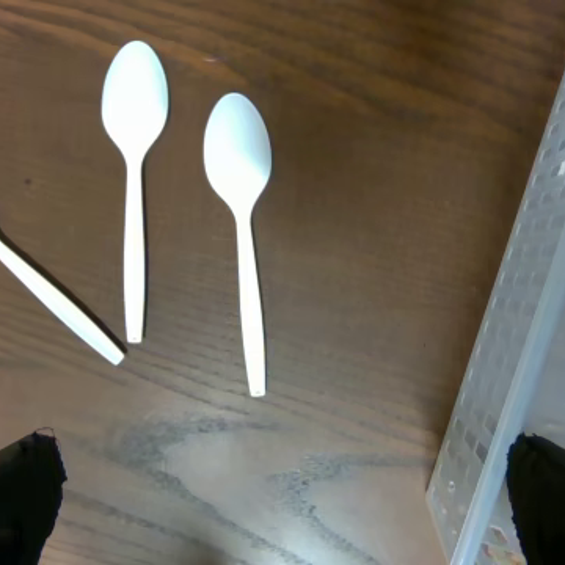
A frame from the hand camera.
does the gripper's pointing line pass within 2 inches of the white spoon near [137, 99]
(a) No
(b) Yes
(a) No
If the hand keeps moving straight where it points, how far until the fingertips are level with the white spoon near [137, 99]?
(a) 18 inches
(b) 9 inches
(b) 9 inches
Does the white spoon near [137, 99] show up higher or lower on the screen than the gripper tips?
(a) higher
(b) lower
(a) higher
